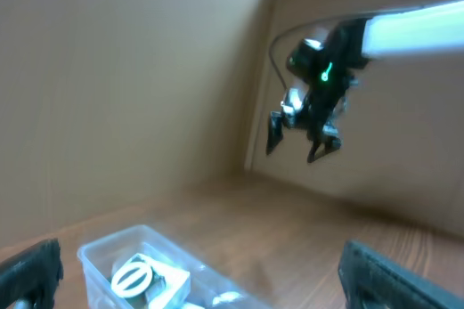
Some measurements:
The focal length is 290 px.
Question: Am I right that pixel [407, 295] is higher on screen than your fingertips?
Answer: No.

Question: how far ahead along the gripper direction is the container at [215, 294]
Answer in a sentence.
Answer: That'd be 21.1 cm.

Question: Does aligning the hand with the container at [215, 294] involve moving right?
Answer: yes

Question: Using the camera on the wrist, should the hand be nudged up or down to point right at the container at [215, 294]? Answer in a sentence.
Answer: It has to go down to point at the container at [215, 294].

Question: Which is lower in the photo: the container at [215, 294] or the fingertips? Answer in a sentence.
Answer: The container at [215, 294] is lower in the photo.

